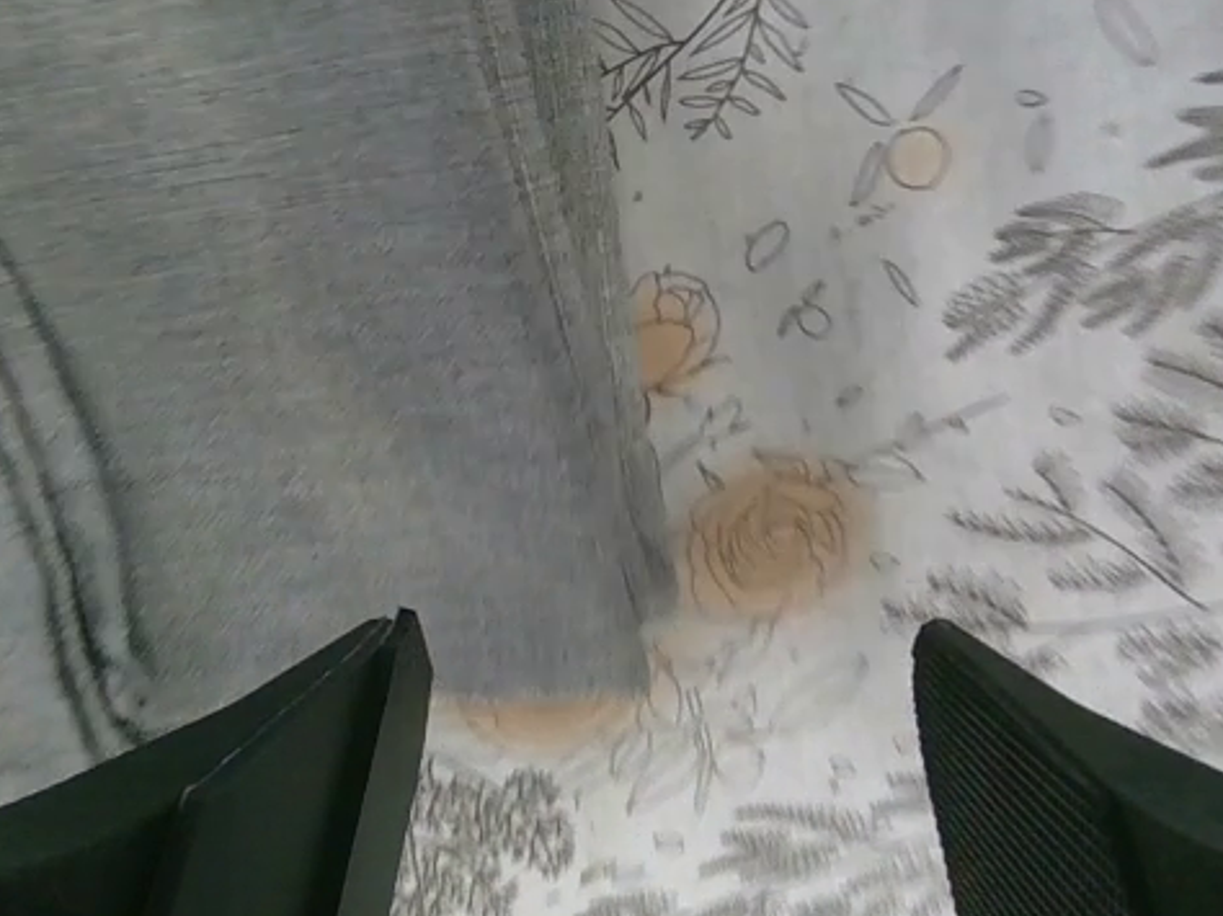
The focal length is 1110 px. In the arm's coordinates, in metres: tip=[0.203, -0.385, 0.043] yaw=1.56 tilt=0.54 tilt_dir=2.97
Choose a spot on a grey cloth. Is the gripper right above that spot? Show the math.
Grey cloth: at (107, 378)
Going straight down, the gripper lands at: (645, 534)
Offset right in the picture: about -0.081 m
Offset up in the picture: about 0.028 m
Picture right, in the arm's axes = (cos(yaw), sin(yaw)) = (cos(1.56), sin(1.56)) = (0.011, 1.000)
Picture up, in the arm's axes = (-sin(yaw), cos(yaw)) = (-1.000, 0.011)
Move = offset right * picture right + offset up * picture up = -0.081 * (0.011, 1.000) + 0.028 * (-1.000, 0.011) = (-0.029, -0.081) m
Target = tip + move = (0.203, -0.385) + (-0.029, -0.081) = (0.174, -0.466) m
Distance to move = sqrt((-0.029)^2 + (-0.081)^2) = 0.086 m
Lined up (within 0.02 m)? 0.086 >= 0.02, so no
